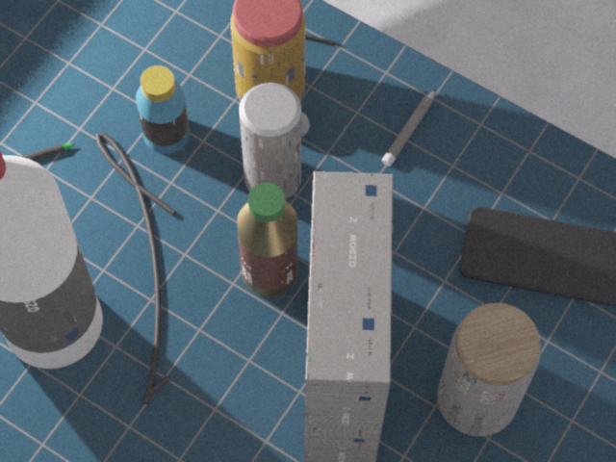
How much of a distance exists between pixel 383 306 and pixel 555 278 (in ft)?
0.954

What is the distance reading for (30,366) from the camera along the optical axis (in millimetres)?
1206

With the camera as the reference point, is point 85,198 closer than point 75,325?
No

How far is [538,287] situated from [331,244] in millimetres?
288

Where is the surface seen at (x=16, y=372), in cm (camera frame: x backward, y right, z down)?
(-120.3, -25.6, 12.5)

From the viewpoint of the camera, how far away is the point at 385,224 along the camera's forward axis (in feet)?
3.369

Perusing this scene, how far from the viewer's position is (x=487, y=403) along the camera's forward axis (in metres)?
1.094

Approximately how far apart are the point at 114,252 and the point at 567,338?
41.8cm

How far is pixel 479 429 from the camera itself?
3.799 ft

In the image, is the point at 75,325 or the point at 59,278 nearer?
the point at 59,278

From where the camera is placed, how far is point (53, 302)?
1.085 meters

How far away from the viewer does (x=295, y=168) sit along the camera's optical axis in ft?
4.040

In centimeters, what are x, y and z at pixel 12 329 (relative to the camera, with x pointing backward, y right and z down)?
(-112.6, -24.4, 8.1)

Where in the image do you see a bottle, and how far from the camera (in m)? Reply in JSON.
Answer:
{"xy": [268, 241], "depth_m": 1.135}

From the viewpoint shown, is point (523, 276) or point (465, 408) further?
point (523, 276)

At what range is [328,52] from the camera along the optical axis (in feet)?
4.414

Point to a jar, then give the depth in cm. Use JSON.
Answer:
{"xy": [269, 44], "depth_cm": 120.1}

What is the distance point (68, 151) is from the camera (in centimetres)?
129.7

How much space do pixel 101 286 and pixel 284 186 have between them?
7.44 inches
